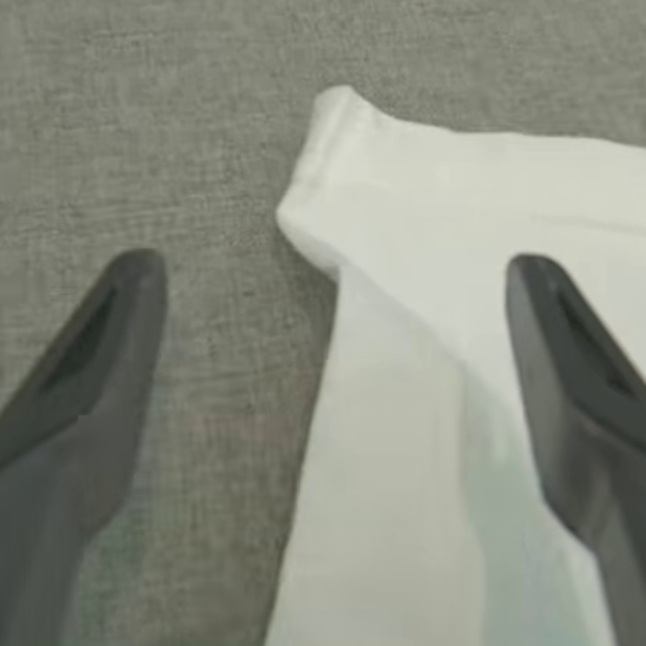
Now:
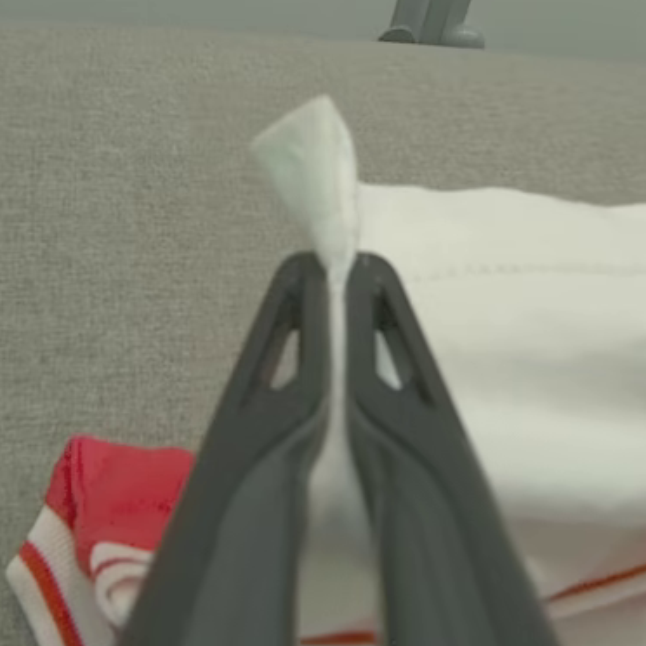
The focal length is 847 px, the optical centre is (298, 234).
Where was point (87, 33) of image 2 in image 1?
out of view
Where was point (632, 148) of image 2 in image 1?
out of view
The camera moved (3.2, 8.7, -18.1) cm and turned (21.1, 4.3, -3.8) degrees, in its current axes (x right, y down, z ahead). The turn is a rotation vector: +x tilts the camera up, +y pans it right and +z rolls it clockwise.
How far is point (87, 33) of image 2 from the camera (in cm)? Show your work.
Match in image 1: out of view, so can't triangulate
Depth by eye ≈ 38.8 cm
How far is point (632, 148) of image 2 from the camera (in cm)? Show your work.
Match in image 1: out of view, so can't triangulate
Depth by eye ≈ 37.2 cm
